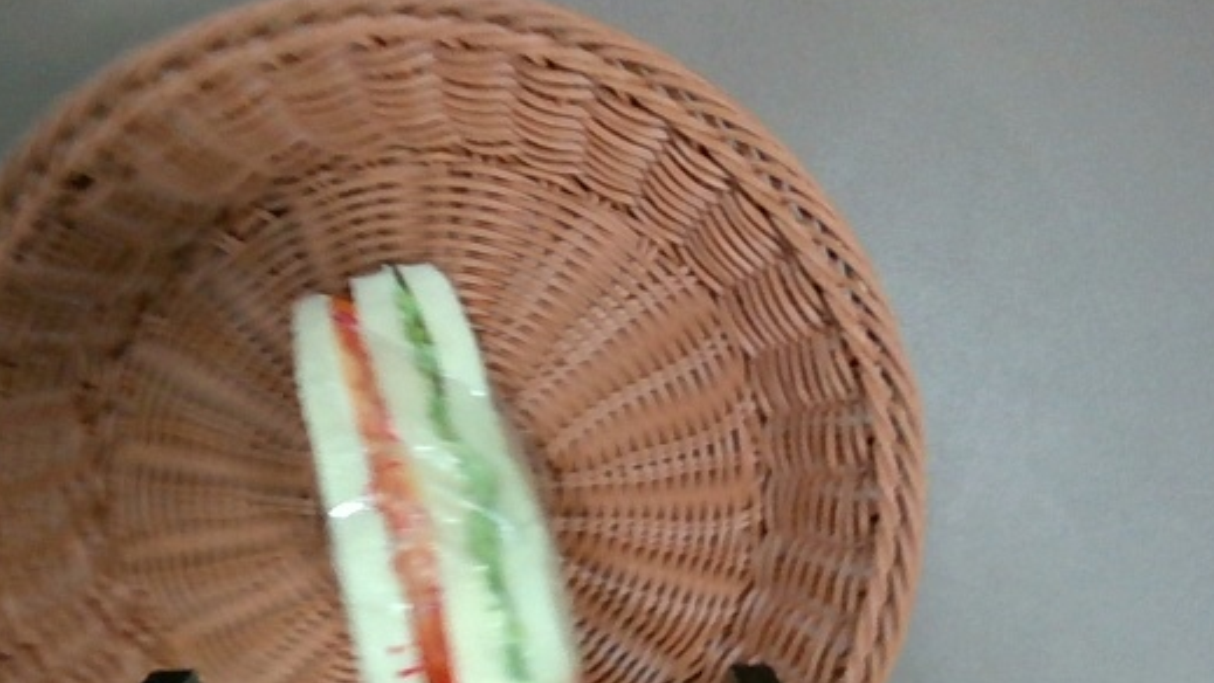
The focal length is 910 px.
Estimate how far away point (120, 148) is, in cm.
24.5
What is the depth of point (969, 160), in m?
0.294
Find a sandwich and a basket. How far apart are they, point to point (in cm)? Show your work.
Sandwich: pixel (438, 548), depth ≈ 21.2 cm
Basket: pixel (761, 370), depth ≈ 28.9 cm
Difference in the image plane ≈ 10.0 cm
Depth difference = 28.9 − 21.2 = 7.7 cm
Distance = √(difference in the image plane² + depth difference²) = √(10.0² + 7.7²) = 12.6 cm
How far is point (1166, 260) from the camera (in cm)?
30.0
